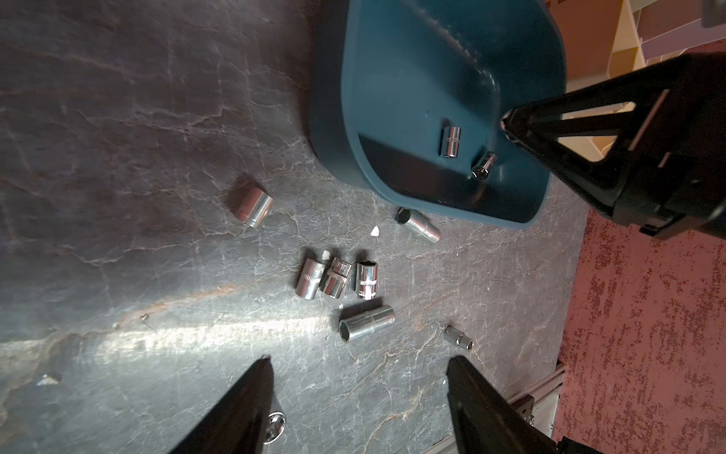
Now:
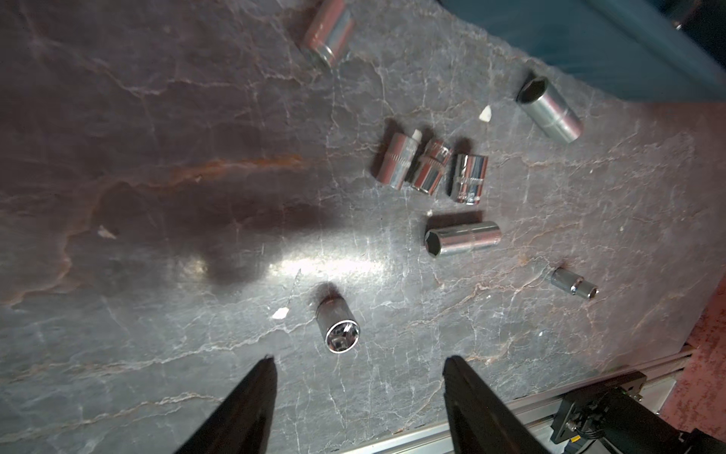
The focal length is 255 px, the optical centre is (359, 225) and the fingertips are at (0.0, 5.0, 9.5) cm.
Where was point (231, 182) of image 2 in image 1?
[173, 315]
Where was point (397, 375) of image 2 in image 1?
[325, 449]
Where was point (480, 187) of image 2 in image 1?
[375, 284]
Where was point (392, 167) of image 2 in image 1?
[306, 284]
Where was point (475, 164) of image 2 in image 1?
[369, 272]
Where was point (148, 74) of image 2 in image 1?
[109, 249]
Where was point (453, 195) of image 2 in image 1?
[357, 291]
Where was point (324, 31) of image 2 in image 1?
[251, 209]
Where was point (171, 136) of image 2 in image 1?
[123, 289]
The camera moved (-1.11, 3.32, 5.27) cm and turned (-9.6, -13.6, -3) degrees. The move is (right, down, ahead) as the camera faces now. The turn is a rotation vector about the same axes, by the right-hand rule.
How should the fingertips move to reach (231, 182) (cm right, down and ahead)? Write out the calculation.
In image 1: (173, 315)
Lens distortion: small, but non-square pixels can throw off triangulation
Depth ~ 11.1 cm
Right of the camera ~ -5.6 cm
Down from the camera ~ -1.7 cm
Offset = (right, down, depth) - fingertips = (-5.6, -1.7, 11.1) - (0.0, 5.0, 9.5) = (-5.6, -6.7, 1.6) cm
Would the fingertips close on that exact spot? no
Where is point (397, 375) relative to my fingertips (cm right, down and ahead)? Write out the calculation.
In image 1: (325, 449)
Lens distortion: small
Corrected for the turn = (325, 449) rotated by (9.6, 13.6, 3) degrees = (377, 381)
Shift in x = 377 - 397 = -20 px
Pixels from centre = 377 - 359 = 18 px
Depth = (focal length * move right - pixels from centre * move ahead) / shift = (255 * (-1.11) - 18 * 5.27) / (-20) = (-283.05 - 94.86) / (-20) = -377.91 / (-20) = 18.9 cm
Right of the camera ~ 2.9 cm
Down from the camera ~ 10.5 cm
Offset = (right, down, depth) - fingertips = (2.9, 10.5, 18.9) - (0.0, 5.0, 9.5) = (2.9, 5.5, 9.4) cm
Would the fingertips close on that exact spot? no
